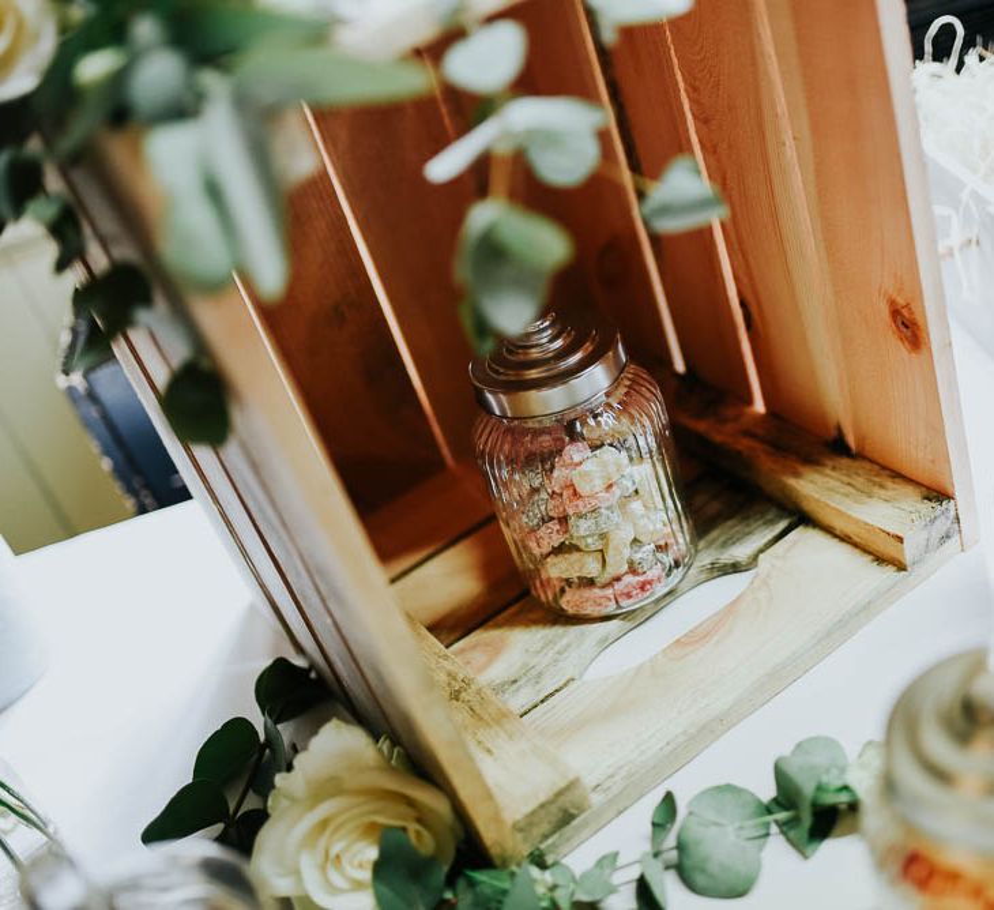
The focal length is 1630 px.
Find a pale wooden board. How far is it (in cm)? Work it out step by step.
Pixel: (343, 564)
Edge pixels: (104, 145), (518, 853)
Size in the image = √((518 − 104)² + (853 − 145)²) = 820 px
Actual size ≈ 38.4 cm
Distance from the camera = focal length × actual size / size in the image = 1630 × 38.4 / 820 = 76.3 cm
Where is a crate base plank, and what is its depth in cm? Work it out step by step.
Pixel: (714, 673)
Edge pixels: (542, 845), (955, 542)
Size in the image = √((955 − 542)² + (845 − 542)²) = 512 px
Actual size ≈ 28.6 cm
Distance from the camera = focal length × actual size / size in the image = 1630 × 28.6 / 512 = 91.1 cm
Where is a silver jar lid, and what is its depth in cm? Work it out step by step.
Pixel: (549, 367)
Edge pixels: (477, 390), (622, 345)
Size in the image = √((622 − 477)² + (390 − 345)²) = 152 px
Actual size ≈ 8.7 cm
Distance from the camera = focal length × actual size / size in the image = 1630 × 8.7 / 152 = 93.3 cm
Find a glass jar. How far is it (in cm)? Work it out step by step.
Pixel: (582, 467)
Edge pixels: (535, 323), (625, 609)
Size in the image = √((625 − 535)² + (609 − 323)²) = 300 px
Actual size ≈ 17.4 cm
Distance from the camera = focal length × actual size / size in the image = 1630 × 17.4 / 300 = 94.5 cm
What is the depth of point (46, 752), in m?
1.035
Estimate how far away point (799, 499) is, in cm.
99.7
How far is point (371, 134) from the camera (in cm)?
107.6
